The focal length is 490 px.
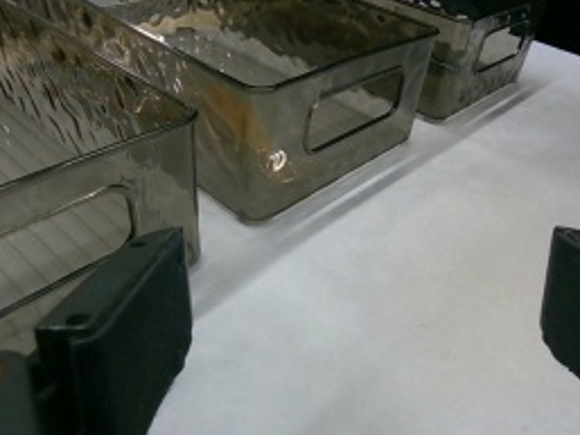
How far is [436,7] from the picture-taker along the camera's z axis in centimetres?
47.4

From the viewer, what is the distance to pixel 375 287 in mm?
229

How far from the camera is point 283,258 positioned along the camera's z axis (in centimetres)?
24.1

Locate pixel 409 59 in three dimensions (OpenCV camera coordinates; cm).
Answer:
(7.0, -9.2, 28.1)

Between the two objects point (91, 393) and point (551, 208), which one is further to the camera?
point (551, 208)

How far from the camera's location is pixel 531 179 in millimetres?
312

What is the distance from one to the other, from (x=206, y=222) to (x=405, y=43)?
0.481 feet

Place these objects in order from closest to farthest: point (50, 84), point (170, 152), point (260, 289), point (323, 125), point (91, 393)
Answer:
1. point (91, 393)
2. point (170, 152)
3. point (260, 289)
4. point (50, 84)
5. point (323, 125)

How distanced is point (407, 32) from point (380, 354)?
208mm

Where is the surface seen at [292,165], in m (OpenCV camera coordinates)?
(0.002, -0.026, 0.250)

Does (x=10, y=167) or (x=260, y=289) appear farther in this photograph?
(x=10, y=167)

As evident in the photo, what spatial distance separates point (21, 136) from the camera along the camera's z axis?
0.304 m

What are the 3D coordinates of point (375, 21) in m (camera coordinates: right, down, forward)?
(0.057, -0.130, 0.322)

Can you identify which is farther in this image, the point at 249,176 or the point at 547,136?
the point at 547,136

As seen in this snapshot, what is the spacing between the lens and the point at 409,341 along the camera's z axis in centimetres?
20.5

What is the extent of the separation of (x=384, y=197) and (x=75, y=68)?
0.576 ft

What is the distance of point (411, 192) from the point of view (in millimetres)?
291

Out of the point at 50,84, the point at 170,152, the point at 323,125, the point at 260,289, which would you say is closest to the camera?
the point at 170,152

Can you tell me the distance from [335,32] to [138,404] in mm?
324

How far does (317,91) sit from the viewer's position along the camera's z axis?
23.4cm

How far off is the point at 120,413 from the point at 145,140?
120 mm

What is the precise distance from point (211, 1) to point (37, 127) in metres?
0.205

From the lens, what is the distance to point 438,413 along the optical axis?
179 mm
